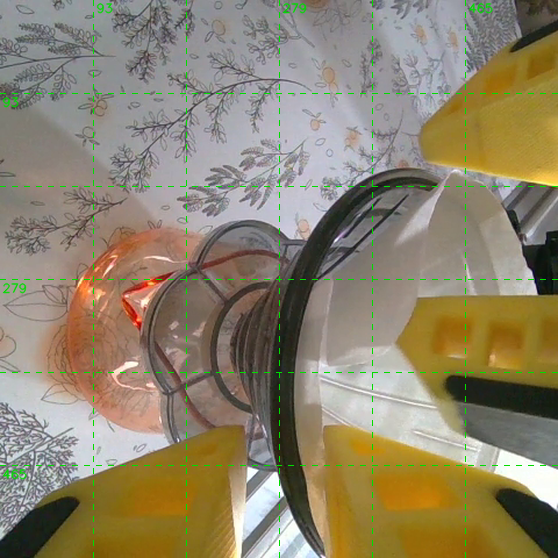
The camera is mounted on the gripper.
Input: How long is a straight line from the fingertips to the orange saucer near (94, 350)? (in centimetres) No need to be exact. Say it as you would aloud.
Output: Sixteen centimetres.
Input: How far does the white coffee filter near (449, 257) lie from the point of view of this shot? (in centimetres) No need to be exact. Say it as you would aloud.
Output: Fourteen centimetres.
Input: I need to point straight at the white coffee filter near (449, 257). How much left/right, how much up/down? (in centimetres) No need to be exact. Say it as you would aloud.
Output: Right: five centimetres; up: two centimetres.
